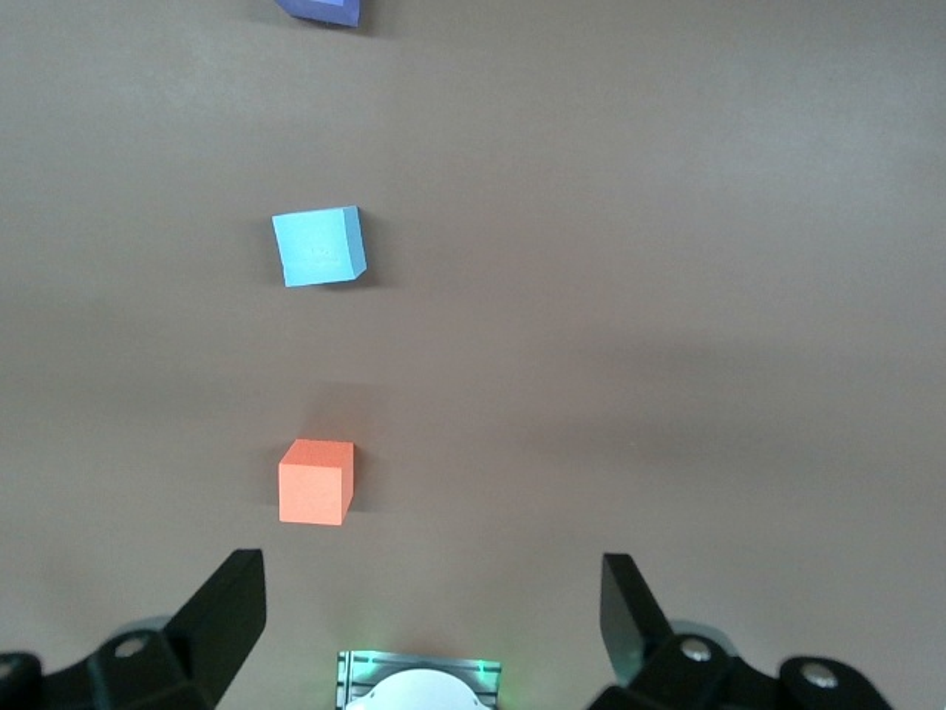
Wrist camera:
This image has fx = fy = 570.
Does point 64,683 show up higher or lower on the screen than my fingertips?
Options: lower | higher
lower
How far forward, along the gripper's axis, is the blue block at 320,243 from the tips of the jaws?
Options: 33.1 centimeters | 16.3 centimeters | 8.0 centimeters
33.1 centimeters
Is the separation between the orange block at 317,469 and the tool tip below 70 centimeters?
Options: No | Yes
Yes
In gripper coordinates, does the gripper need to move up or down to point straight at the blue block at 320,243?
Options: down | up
up
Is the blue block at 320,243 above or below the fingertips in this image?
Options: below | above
above
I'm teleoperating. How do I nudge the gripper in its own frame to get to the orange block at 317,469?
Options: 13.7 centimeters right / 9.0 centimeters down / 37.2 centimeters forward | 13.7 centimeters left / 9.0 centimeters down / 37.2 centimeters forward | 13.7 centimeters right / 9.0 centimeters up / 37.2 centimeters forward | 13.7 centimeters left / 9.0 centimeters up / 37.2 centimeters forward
13.7 centimeters left / 9.0 centimeters down / 37.2 centimeters forward
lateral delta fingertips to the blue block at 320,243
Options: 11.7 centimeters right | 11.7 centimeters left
11.7 centimeters left
